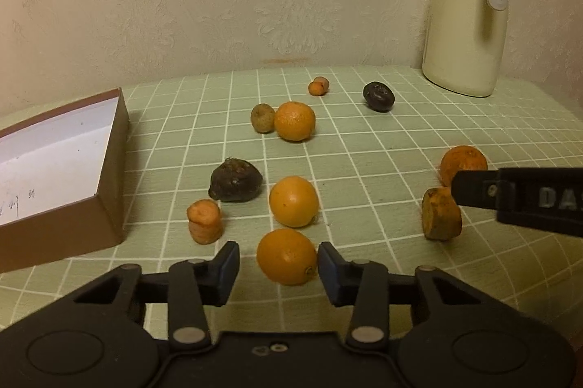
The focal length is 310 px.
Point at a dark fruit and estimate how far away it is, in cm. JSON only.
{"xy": [378, 94], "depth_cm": 33.0}
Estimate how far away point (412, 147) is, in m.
0.282
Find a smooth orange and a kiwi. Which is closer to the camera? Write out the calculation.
Smooth orange: pixel (285, 256), depth ≈ 15.5 cm
Kiwi: pixel (262, 114), depth ≈ 29.2 cm
Comparison: 15.5 < 29.2
Answer: smooth orange
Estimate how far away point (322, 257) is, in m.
0.127
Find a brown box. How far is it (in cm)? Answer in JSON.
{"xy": [38, 201], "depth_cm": 22.5}
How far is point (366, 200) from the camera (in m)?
0.226
